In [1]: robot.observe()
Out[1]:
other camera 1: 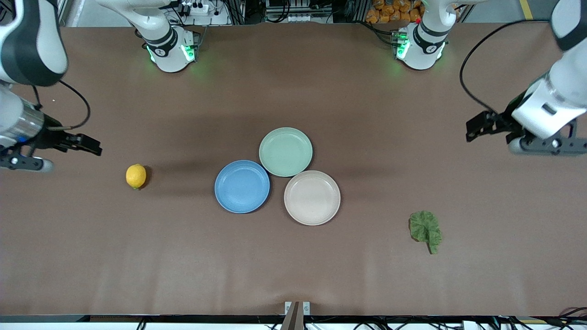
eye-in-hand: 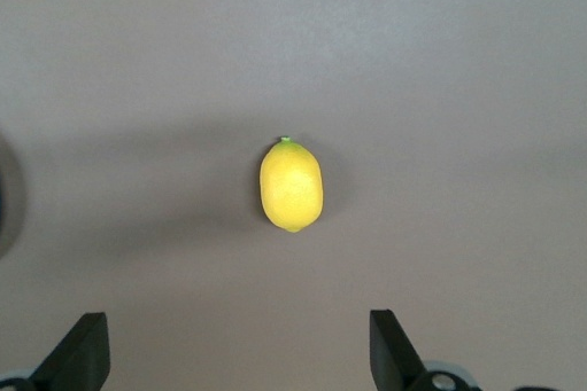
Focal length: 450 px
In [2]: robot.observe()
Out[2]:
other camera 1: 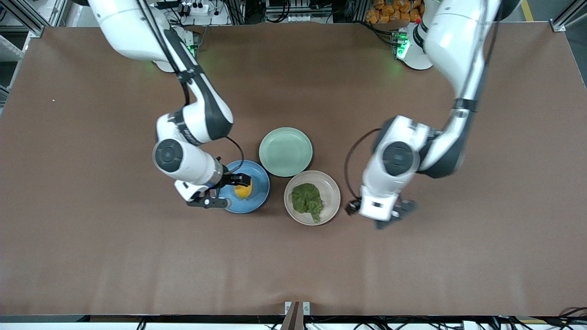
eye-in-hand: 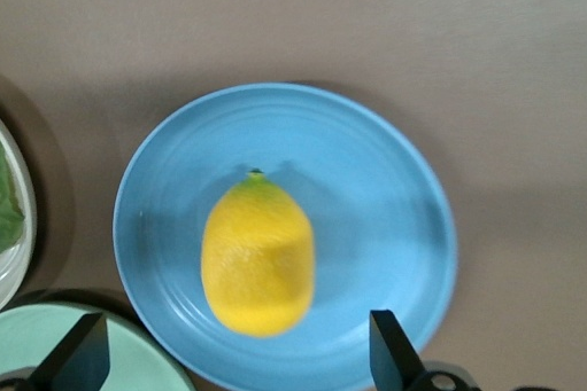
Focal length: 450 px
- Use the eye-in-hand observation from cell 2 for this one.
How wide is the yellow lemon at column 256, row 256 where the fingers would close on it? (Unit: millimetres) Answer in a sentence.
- The real width of the yellow lemon at column 256, row 256 is roughly 61 millimeters.
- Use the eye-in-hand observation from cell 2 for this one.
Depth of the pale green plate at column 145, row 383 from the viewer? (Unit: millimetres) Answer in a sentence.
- Relative to the camera, the pale green plate at column 145, row 383 sits at a depth of 322 millimeters.
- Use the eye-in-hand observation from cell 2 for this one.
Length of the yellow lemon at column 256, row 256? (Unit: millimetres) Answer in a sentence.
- Measured along its longest side, the yellow lemon at column 256, row 256 is about 92 millimeters.
